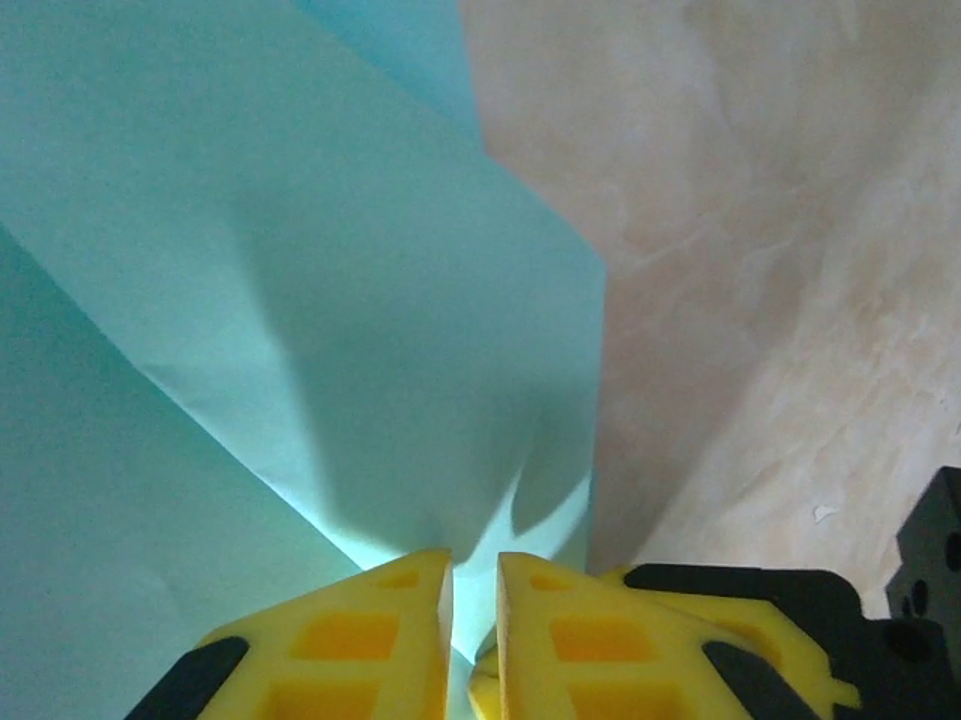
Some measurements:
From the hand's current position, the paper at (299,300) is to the left.
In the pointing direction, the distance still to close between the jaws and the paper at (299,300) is 8 mm.
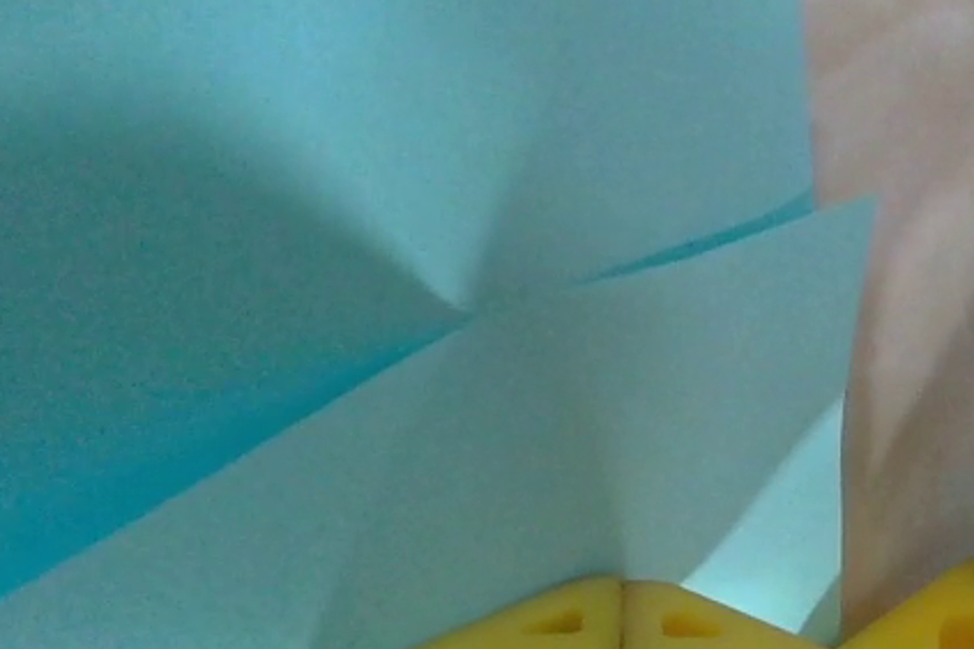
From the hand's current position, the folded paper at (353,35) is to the left.
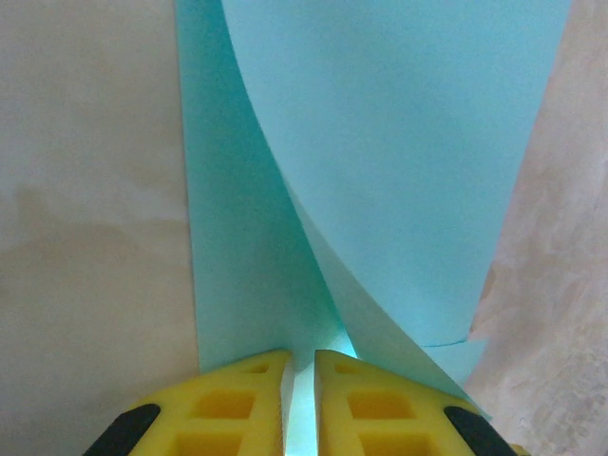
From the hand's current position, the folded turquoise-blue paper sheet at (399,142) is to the right.
